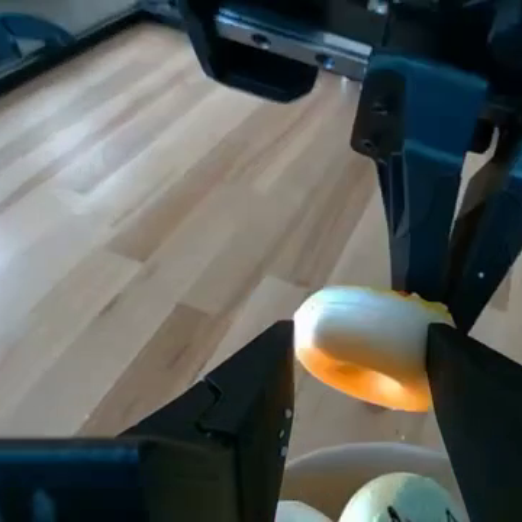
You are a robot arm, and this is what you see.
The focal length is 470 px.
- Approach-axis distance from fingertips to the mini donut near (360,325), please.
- 6mm
